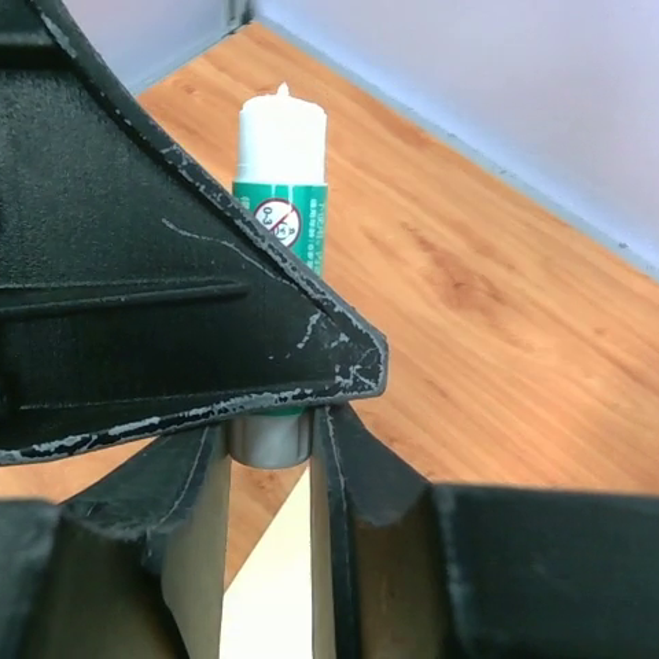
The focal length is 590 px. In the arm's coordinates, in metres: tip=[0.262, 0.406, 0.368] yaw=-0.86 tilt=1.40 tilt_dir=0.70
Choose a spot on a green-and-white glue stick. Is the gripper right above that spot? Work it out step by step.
Green-and-white glue stick: at (279, 186)
Where the gripper would land: (243, 397)
Error right in the image ≈ 0.005 m
Error up in the image ≈ 0.021 m
Image right, in the arm's axes = (cos(yaw), sin(yaw)) = (cos(-0.86), sin(-0.86)) = (0.652, -0.758)
Image up, in the arm's axes = (-sin(yaw), cos(yaw)) = (0.758, 0.652)
Move = error right × image right + error up × image up = 0.005 × (0.652, -0.758) + 0.021 × (0.758, 0.652) = (0.019, 0.010) m
New position = tip + move = (0.262, 0.406) + (0.019, 0.010) = (0.281, 0.416) m
Length of the move = √(0.019² + 0.010²) = 0.021 m
Lined up (within 0.02 m)? 0.021 ≥ 0.02, so no
